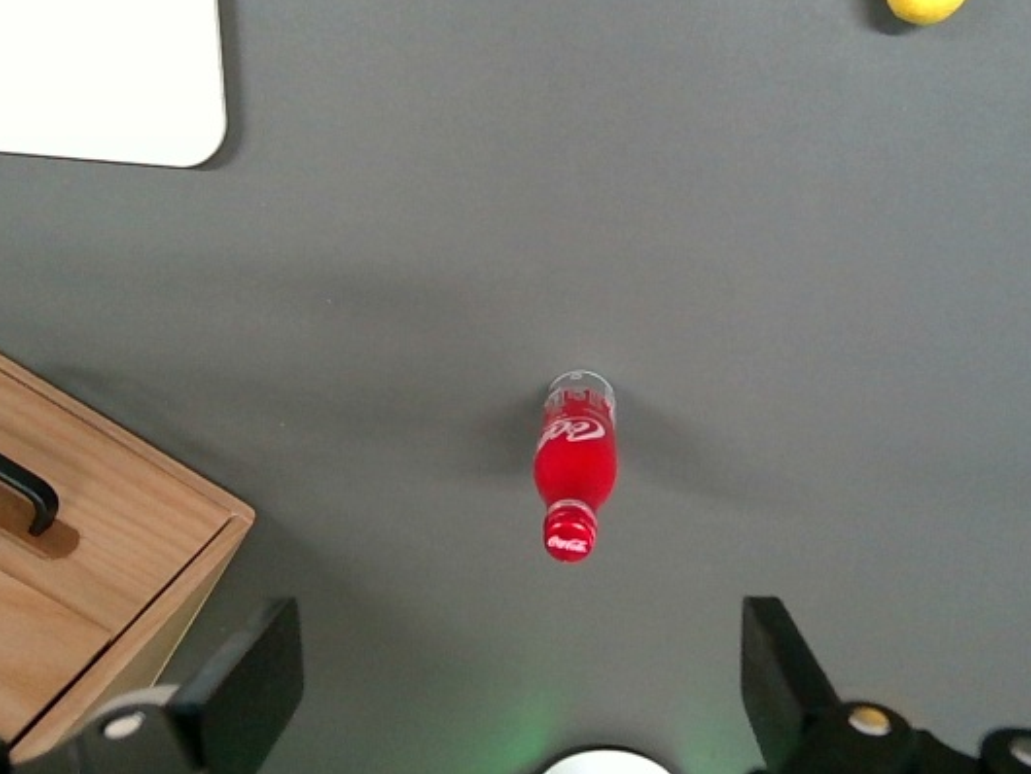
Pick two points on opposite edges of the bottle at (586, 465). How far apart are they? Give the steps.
Physical size ≈ 5.2 cm
Opposite edges: (533, 465), (617, 465)
Apparent size = 617 − 533 = 84 px
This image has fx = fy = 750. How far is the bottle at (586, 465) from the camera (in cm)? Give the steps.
Distance from the camera = focal length × physical size ÷ apparent size = 750 × 5.2 ÷ 84 = 46.4 cm
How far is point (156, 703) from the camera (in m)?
0.11
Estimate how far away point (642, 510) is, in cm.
59.6
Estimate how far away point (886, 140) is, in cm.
49.3
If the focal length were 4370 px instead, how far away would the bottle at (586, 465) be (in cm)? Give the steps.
Distance from the camera = focal length × physical size ÷ apparent size = 4370 × 5.2 ÷ 84 = 270.5 cm
